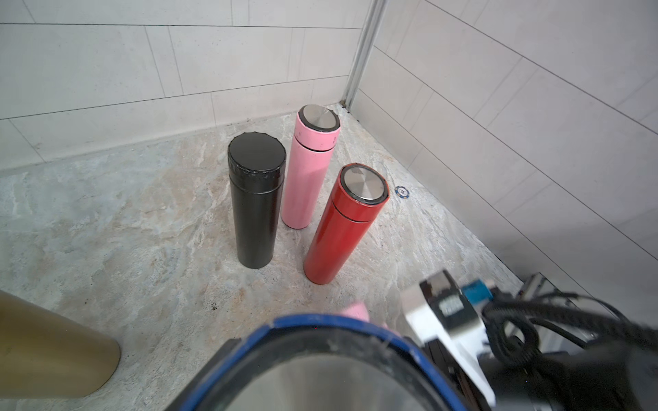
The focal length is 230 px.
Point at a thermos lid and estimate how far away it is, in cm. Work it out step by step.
Pixel: (257, 153)
Edges: (256, 132), (256, 193)
Span in pixels = 193 - 132 = 61 px
True span ≈ 6.6 cm
Distance from the camera = focal length · true span / span in pixels = 230 · 6.6 / 61 = 24.9 cm
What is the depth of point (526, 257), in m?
0.563
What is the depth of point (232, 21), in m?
0.465
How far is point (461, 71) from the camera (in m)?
0.534
